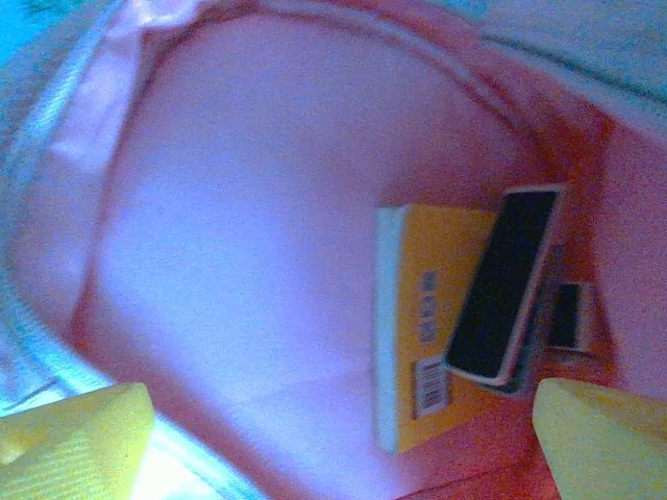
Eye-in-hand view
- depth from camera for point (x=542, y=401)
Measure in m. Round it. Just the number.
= 0.09
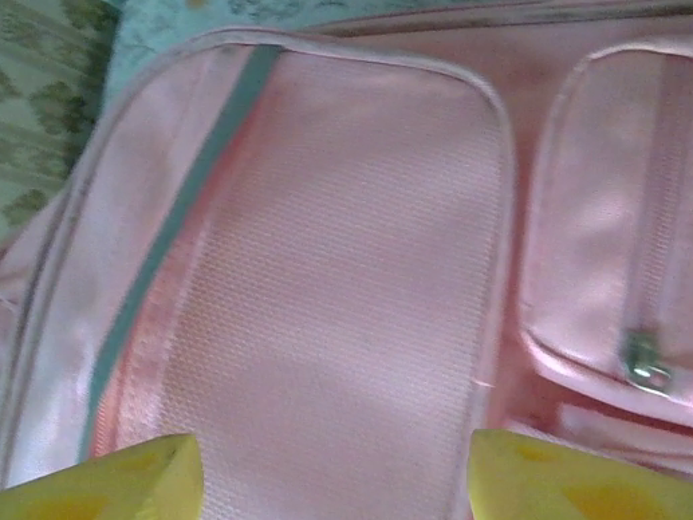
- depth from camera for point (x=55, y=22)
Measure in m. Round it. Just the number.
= 0.63
